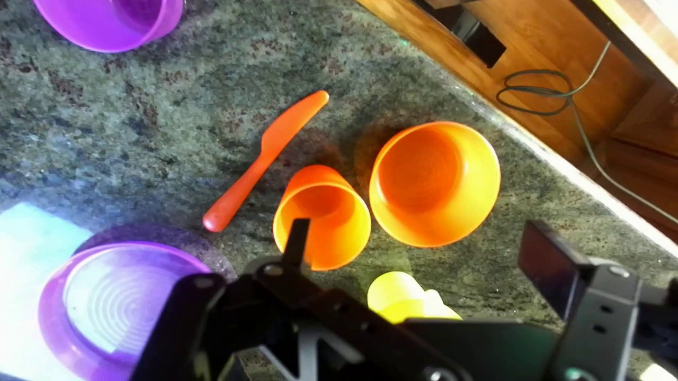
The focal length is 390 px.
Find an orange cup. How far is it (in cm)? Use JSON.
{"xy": [434, 180], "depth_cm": 39.3}
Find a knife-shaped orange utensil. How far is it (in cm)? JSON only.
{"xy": [286, 126], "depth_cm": 35.6}
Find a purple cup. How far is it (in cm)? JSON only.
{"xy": [107, 25], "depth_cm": 28.4}
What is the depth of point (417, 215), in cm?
39.9
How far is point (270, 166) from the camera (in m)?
0.370
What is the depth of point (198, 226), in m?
0.384
